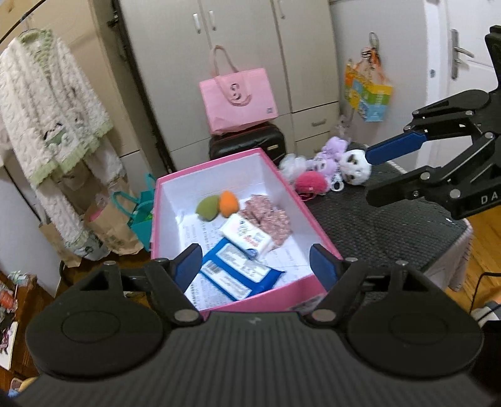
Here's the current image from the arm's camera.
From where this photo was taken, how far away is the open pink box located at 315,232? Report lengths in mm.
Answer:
Its depth is about 267 millimetres.
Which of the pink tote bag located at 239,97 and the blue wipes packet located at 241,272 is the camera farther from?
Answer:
That's the pink tote bag.
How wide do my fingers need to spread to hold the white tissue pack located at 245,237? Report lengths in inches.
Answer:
I'd put it at 1.8 inches.
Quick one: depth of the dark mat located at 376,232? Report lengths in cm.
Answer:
It's about 36.5 centimetres away.
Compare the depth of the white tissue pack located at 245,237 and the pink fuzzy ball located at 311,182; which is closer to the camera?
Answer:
The nearer one is the white tissue pack.
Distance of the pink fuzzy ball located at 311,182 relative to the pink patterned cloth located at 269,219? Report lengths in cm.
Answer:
approx 12.9 centimetres
